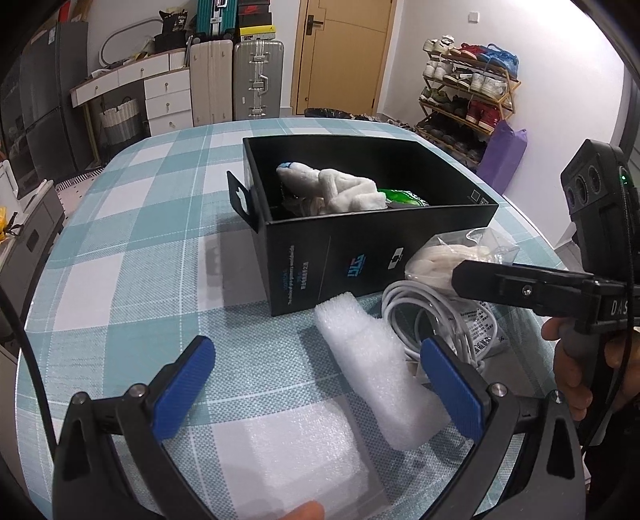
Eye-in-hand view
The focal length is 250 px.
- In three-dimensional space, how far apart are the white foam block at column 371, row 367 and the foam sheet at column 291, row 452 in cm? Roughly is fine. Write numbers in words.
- Six centimetres.
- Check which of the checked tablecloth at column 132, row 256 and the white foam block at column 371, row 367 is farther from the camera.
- The checked tablecloth.
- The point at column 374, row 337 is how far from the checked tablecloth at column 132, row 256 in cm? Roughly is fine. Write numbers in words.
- Twenty centimetres.
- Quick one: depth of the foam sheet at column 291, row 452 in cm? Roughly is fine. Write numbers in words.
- Ten centimetres.
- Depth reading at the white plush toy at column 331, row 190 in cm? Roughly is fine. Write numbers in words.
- Sixteen centimetres.
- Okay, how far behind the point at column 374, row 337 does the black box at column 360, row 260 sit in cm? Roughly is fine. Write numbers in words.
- Three centimetres.
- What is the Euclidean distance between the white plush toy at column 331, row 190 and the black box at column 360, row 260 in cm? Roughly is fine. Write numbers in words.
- Six centimetres.
